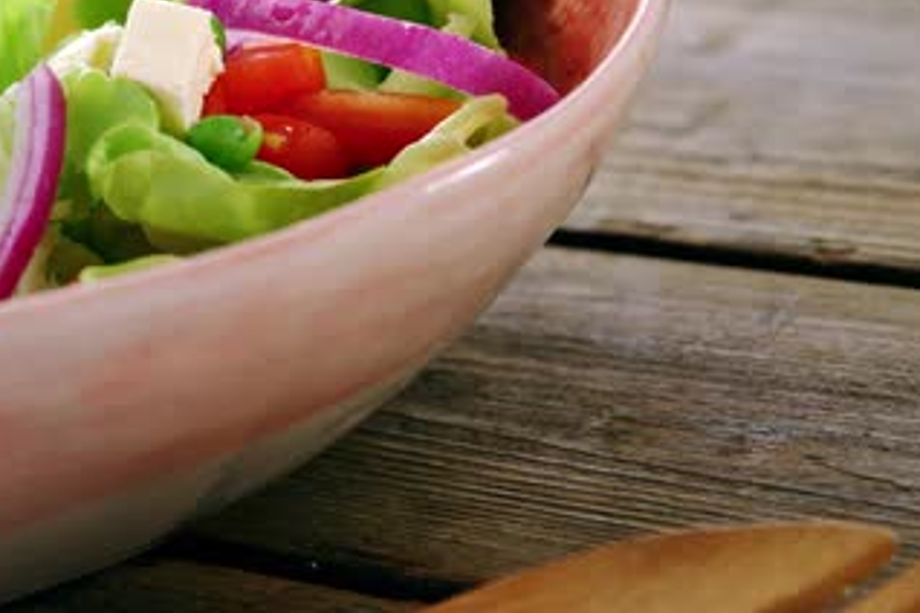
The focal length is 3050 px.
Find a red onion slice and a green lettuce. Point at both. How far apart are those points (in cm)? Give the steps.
Red onion slice: pixel (383, 44), depth ≈ 45.7 cm
Green lettuce: pixel (253, 192), depth ≈ 41.7 cm
Offset across the image ≈ 3.1 cm
Depth offset = 45.7 - 41.7 = 4.0 cm
Distance = sqrt(offset across the image^2 + depth offset^2) = sqrt(3.1^2 + 4.0^2) = 5.1 cm
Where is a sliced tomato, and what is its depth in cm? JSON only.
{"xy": [371, 119], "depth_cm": 45.1}
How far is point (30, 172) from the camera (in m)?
0.413
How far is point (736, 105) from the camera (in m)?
0.556
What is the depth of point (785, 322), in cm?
47.2
